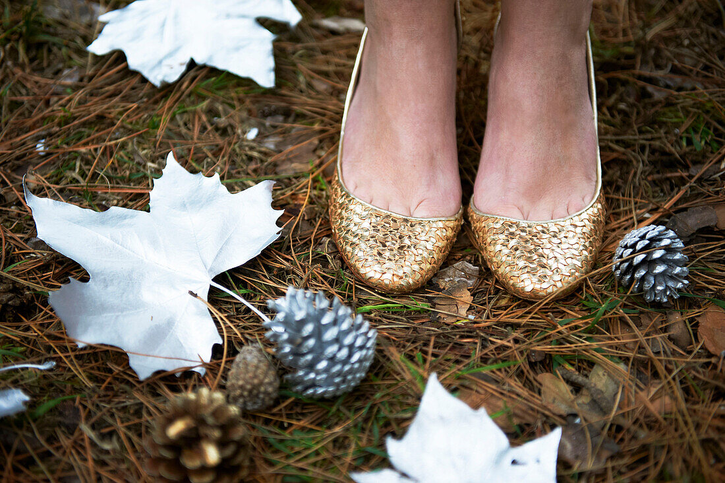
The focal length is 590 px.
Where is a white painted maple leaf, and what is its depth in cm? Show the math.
Location: (156, 264)
Opposite edges: (60, 316), (271, 200)
Apparent size = √((271 - 60)² + (316 - 200)²) = 241 px
Actual size ≈ 14.1 cm
Depth = focal length · actual size / apparent size = 590 · 14.1 / 241 = 34.5 cm
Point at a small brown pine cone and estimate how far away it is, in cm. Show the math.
Location: (252, 380)
Opposite edges: (250, 346), (254, 410)
Apparent size = √((254 - 250)² + (410 - 346)²) = 64 px
Actual size ≈ 3.3 cm
Depth = focal length · actual size / apparent size = 590 · 3.3 / 64 = 30.4 cm
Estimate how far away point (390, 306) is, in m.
0.365
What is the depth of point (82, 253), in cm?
34.1
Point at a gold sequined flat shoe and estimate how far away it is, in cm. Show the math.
Location: (386, 231)
Opposite edges: (362, 33), (414, 288)
Apparent size = √((414 - 362)² + (288 - 33)²) = 260 px
Actual size ≈ 16.6 cm
Depth = focal length · actual size / apparent size = 590 · 16.6 / 260 = 37.7 cm
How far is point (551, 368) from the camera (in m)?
0.339
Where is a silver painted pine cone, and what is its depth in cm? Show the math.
Location: (320, 342)
Opposite edges: (278, 298), (358, 383)
Apparent size = √((358 - 278)² + (383 - 298)²) = 117 px
Actual size ≈ 5.9 cm
Depth = focal length · actual size / apparent size = 590 · 5.9 / 117 = 29.8 cm
